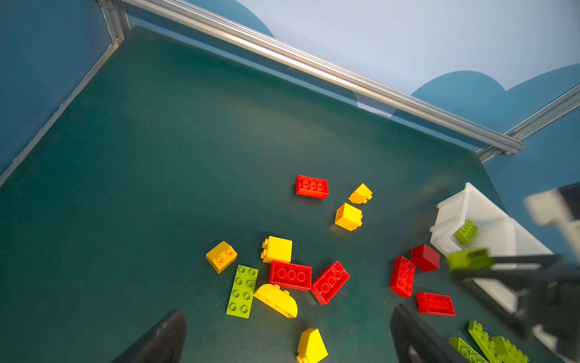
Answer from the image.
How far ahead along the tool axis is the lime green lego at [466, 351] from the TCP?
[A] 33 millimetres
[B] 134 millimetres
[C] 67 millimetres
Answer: [B]
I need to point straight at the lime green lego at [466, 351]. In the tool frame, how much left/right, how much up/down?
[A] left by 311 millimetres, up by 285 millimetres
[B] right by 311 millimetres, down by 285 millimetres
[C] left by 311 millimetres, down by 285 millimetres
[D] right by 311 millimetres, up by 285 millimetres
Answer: [B]
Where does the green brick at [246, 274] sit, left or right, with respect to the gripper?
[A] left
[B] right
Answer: [A]
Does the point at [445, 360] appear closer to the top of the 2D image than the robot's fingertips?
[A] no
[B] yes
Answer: [A]
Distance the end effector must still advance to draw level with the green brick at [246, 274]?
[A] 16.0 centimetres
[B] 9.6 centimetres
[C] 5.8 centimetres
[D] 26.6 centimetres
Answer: [A]
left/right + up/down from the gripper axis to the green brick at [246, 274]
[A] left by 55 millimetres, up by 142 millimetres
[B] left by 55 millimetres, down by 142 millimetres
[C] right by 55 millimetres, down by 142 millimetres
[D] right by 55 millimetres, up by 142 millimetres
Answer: [B]
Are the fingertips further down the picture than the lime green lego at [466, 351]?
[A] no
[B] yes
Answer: [A]
